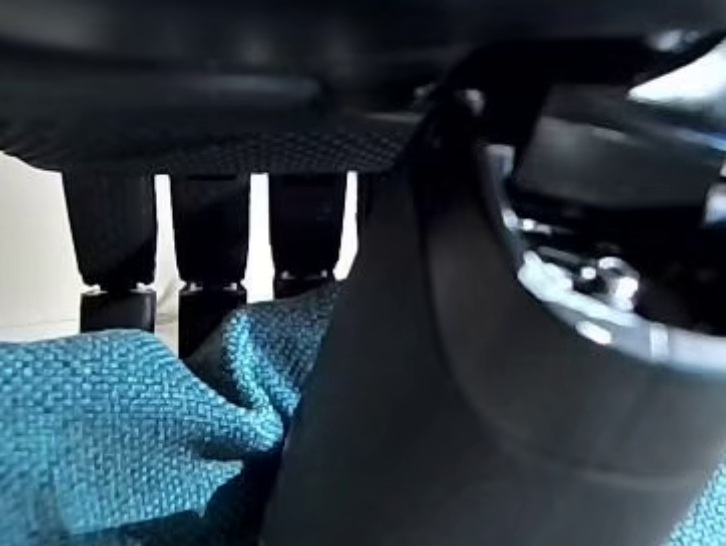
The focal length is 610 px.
Estimate the distance that separates the point at [3, 119] and the point at [494, 247]. Give it in centimetres. Reply in plain English. Answer: roughly 6.6 cm
Estimate the distance from the camera to the point at [494, 247]. Give it in centimetres. Reply in plain English. Answer: I'd estimate 7.7 cm.
depth of the point at [3, 119]
Give it in centimetres. Reply in plain English. Answer: The point at [3, 119] sits about 7.5 cm away.
Let me check the distance from the point at [564, 27] to the point at [720, 49]. Give it in centimetres. Reply in plain English. Answer: My estimate is 2.3 cm.
Taking depth into account, what's the distance between the point at [648, 492] and the point at [550, 29] (centimetres)? Reply in plain English. Answer: 5.9 cm or so.
How far is the point at [550, 29] from where the picture was taken (centimetres)? Reply in plain English. Answer: Roughly 7.1 cm from the viewpoint.
How much distance separates the camera from the point at [720, 49] (centimetres)? Reply in plain English. Answer: Roughly 8.1 cm from the viewpoint.
